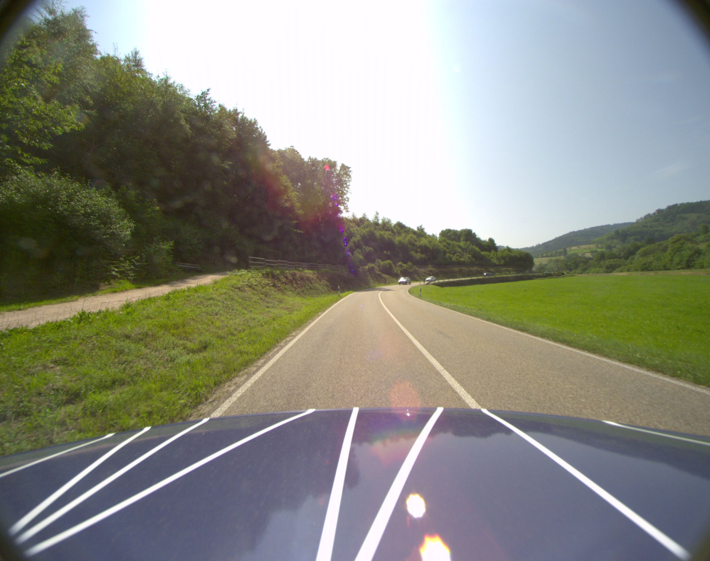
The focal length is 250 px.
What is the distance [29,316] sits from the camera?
5.88 m

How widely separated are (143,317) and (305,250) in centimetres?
4005

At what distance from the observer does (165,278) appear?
1232 cm

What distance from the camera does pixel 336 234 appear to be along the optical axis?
6604cm

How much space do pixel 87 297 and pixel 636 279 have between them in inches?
2737

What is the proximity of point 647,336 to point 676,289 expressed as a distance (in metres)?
27.4

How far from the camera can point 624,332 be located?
9.24 metres

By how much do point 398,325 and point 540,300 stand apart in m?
23.3

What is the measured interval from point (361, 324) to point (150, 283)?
9459mm

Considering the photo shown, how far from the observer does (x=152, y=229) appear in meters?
12.8

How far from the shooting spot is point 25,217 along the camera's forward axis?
312 inches

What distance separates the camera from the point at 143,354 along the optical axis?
4465mm

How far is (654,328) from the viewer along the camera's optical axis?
387 inches

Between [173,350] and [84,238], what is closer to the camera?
[173,350]

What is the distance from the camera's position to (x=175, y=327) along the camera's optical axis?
5.71 m

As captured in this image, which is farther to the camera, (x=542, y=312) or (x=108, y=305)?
(x=542, y=312)

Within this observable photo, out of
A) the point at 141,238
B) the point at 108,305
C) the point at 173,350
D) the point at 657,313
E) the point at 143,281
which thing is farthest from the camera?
the point at 657,313

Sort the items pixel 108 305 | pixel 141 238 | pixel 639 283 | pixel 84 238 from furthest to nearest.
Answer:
pixel 639 283 → pixel 141 238 → pixel 84 238 → pixel 108 305

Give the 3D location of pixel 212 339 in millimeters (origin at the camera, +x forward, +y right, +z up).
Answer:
(5812, -3342, -1313)

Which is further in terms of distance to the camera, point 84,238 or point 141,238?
point 141,238

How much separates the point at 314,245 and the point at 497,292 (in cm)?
3743

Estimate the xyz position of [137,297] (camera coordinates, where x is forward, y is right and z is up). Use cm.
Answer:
(874, -766, -49)

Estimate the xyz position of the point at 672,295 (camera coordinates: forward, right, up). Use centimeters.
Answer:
(2095, 2659, -105)
